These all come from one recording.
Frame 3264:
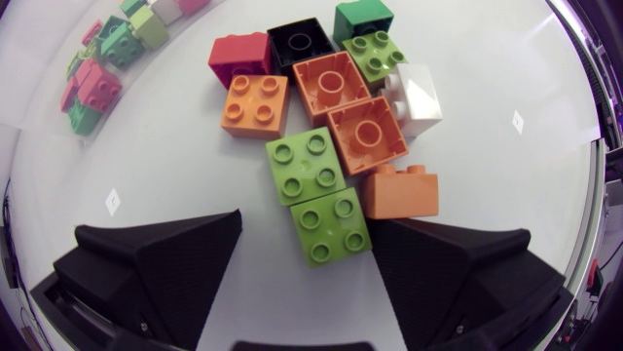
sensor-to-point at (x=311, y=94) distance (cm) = 11.6
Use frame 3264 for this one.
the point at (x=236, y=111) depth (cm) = 10.9
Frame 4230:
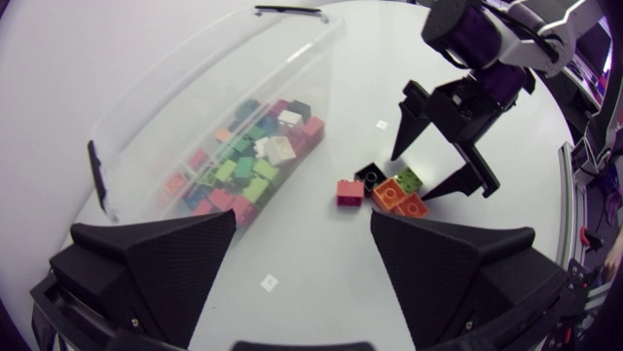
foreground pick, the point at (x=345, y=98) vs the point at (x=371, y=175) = point at (x=371, y=175)
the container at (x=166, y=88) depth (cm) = 23.9
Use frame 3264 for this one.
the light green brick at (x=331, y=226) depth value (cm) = 9.6
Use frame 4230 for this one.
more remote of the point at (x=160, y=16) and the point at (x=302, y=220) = point at (x=160, y=16)
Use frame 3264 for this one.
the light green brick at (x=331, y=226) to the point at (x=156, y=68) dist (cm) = 17.6
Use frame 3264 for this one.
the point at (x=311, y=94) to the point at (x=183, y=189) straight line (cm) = 9.6
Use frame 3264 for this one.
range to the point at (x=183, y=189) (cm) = 12.3
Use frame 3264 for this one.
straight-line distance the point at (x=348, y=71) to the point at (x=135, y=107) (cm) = 16.0
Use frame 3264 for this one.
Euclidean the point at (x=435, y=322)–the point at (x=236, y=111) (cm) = 12.4
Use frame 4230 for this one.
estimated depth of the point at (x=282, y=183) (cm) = 30.2
